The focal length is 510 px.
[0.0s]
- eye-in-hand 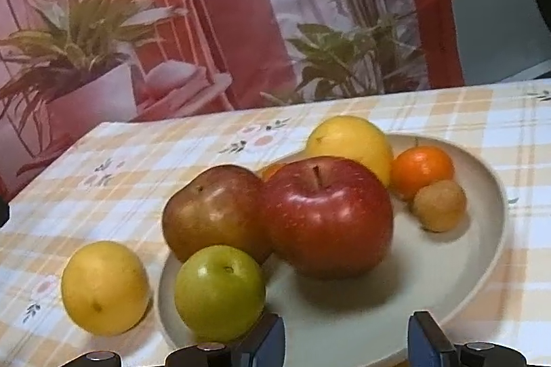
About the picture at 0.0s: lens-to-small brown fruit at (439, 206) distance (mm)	266
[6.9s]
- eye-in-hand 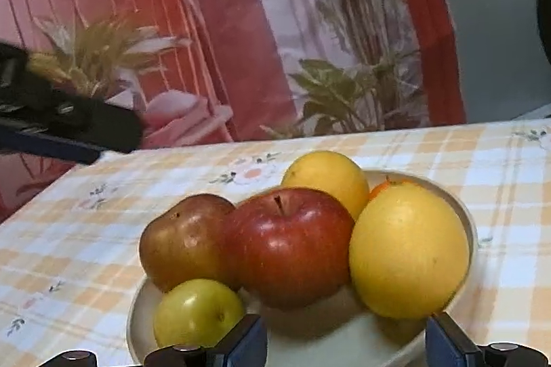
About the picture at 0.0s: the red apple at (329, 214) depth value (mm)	234
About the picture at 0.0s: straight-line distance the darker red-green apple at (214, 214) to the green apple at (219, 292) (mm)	53
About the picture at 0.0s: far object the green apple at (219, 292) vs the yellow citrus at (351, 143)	yellow citrus
